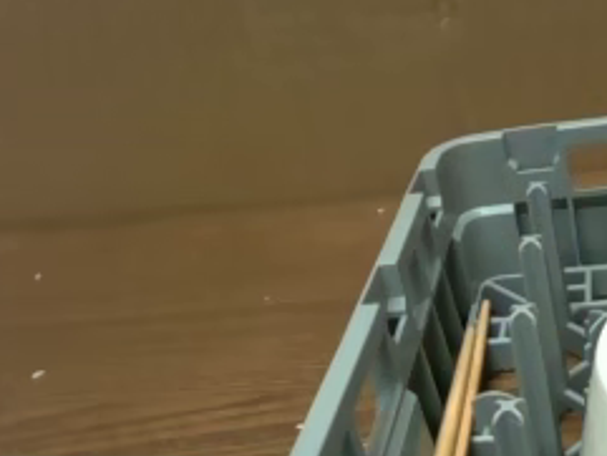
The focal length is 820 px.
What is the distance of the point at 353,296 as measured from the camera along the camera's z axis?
52.9cm

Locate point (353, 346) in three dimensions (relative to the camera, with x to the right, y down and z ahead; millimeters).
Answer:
(19, 41, 288)

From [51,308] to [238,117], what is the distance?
0.196 meters

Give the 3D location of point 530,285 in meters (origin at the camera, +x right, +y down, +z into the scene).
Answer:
(0.099, 0.026, 0.348)

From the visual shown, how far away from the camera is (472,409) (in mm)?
364

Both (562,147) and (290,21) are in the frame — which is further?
(290,21)

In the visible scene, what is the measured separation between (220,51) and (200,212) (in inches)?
5.75

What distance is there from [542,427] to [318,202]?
0.393 metres

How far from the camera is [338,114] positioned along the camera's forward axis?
64.6 cm

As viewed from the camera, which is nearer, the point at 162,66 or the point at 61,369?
the point at 61,369

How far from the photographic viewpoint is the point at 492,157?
430 millimetres

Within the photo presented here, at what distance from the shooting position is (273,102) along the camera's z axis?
66.0cm

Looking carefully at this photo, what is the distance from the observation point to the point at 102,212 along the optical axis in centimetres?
76.8

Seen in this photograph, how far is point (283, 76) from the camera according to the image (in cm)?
64.8

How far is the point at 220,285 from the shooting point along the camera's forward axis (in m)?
0.598

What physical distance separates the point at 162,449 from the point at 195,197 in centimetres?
31.6

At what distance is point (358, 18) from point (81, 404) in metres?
0.318

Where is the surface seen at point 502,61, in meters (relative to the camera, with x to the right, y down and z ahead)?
(0.145, -0.122, 0.581)

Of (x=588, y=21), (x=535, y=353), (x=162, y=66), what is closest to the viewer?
(x=535, y=353)

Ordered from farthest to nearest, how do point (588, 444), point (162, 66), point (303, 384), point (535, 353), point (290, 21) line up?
1. point (162, 66)
2. point (290, 21)
3. point (303, 384)
4. point (535, 353)
5. point (588, 444)

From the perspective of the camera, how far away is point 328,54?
2.053ft

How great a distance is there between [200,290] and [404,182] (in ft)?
0.581

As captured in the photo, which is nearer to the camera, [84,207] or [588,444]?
[588,444]
